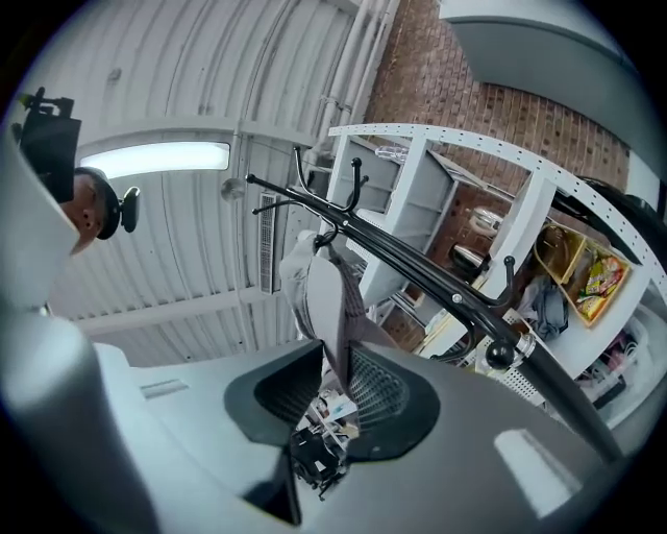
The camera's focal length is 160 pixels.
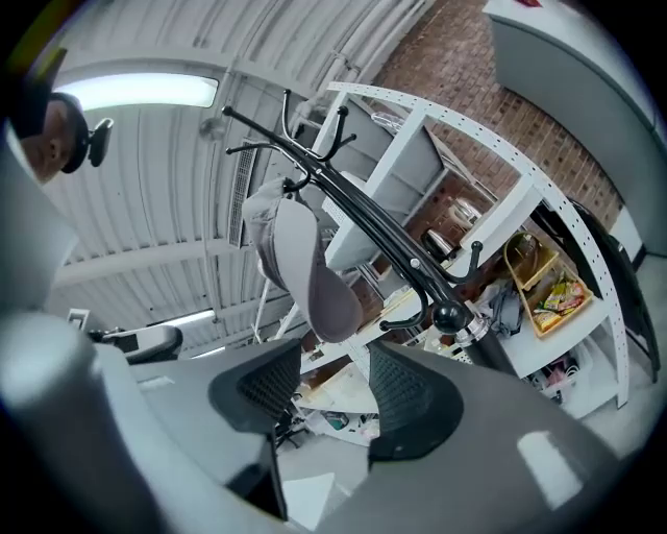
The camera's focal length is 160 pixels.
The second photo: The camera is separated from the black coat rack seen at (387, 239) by 22.0 centimeters.
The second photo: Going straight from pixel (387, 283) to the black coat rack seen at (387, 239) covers 80.0 centimeters.
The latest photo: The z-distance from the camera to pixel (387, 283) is 96.3 centimeters.
